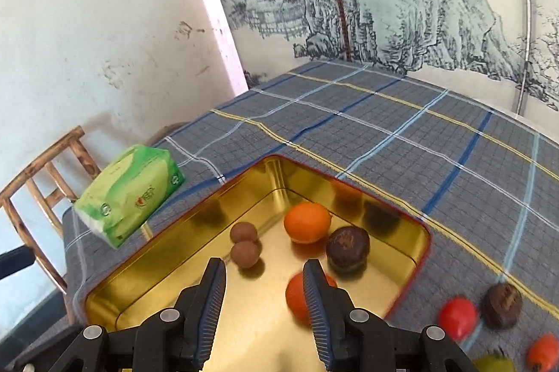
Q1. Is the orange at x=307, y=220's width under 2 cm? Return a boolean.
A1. false

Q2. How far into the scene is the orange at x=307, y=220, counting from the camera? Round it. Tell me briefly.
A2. Roughly 22 cm.

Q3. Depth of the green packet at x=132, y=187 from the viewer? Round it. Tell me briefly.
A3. Around 29 cm.

